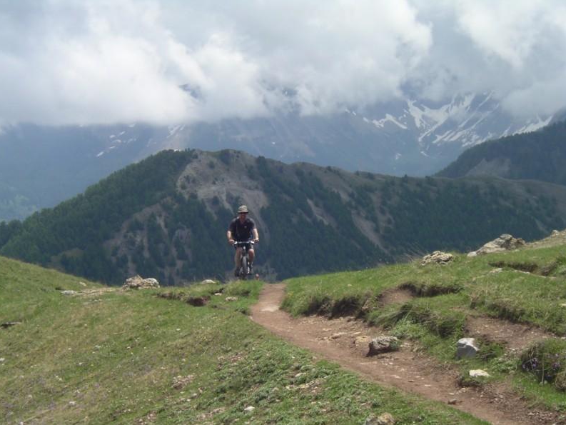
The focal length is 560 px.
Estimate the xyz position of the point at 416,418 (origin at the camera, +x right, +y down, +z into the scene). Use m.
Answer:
(2.18, 3.36, 9.13)

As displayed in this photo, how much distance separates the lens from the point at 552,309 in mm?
12518

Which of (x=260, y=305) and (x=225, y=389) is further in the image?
(x=260, y=305)

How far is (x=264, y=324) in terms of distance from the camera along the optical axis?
18230mm

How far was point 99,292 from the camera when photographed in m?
29.8

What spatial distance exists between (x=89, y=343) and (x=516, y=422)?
52.7ft

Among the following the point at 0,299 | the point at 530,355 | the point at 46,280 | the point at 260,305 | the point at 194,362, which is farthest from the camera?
the point at 46,280

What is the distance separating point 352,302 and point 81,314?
1271 centimetres

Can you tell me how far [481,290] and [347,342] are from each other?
3775 millimetres

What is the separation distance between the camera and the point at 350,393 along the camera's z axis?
10570 mm

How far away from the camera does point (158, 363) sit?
16724mm

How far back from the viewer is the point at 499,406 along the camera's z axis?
980 cm

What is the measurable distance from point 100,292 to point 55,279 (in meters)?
13.8

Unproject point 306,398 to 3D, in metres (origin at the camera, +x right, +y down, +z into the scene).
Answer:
(0.47, 3.69, 11.07)

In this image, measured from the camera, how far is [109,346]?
1986 cm

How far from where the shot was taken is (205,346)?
16821mm

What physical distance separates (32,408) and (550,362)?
14.2 metres

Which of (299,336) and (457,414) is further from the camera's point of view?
(299,336)

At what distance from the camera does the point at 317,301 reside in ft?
64.2

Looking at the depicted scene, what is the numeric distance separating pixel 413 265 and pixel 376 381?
11.2m

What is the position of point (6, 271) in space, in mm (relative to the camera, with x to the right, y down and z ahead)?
(-19298, 4095, 38991)

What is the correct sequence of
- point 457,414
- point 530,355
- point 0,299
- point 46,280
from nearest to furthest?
point 457,414
point 530,355
point 0,299
point 46,280

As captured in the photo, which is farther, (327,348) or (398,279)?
(398,279)
